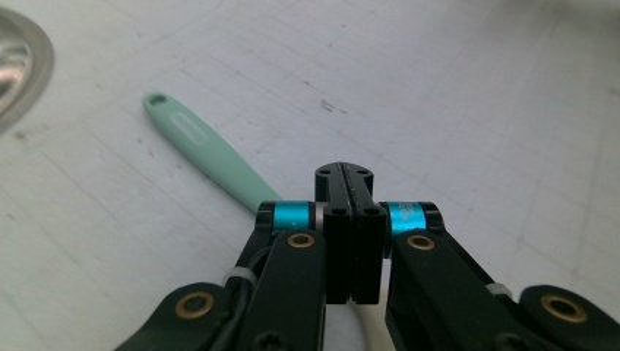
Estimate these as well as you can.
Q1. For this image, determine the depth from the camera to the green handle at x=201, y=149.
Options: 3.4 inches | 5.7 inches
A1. 5.7 inches

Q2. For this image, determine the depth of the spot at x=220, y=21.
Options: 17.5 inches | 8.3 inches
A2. 8.3 inches

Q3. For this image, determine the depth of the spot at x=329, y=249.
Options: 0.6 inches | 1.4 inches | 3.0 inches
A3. 3.0 inches

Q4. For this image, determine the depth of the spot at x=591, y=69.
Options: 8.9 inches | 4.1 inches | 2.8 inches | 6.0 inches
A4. 8.9 inches

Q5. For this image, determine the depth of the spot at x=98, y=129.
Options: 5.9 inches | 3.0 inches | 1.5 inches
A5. 5.9 inches

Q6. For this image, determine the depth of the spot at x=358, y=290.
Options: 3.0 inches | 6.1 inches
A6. 3.0 inches

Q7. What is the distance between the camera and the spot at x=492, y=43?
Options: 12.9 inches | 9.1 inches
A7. 9.1 inches

